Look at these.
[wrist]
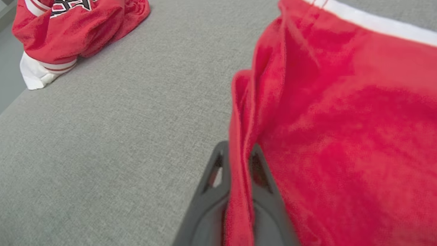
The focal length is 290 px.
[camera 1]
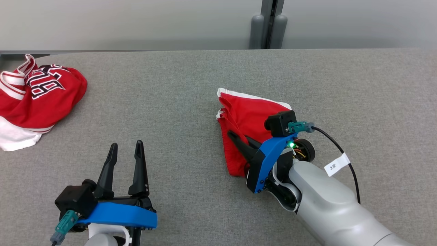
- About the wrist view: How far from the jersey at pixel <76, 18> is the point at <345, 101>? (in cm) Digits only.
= 34.5
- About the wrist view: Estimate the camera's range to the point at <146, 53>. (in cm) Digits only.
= 33.5
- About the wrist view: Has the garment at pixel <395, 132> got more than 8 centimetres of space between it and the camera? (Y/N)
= Y.
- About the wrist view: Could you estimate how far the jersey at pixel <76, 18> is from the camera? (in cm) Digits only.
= 36.5
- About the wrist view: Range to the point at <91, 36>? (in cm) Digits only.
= 37.1
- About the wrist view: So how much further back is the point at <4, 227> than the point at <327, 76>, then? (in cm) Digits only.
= 10.8
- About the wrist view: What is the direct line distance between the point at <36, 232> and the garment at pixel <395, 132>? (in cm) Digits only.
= 25.8
